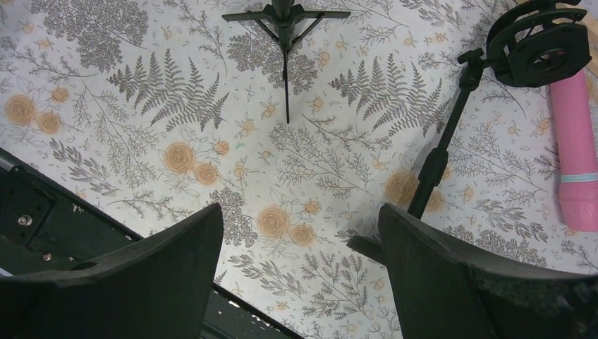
Input: Do you need to move left to be aligned with the pink microphone seen at (578,190)? Yes or no?
Output: no
Input: Is the pink microphone seen at (578,190) still farther away than 200 millimeters along the line the tool tip is pointing? Yes or no?
Output: no
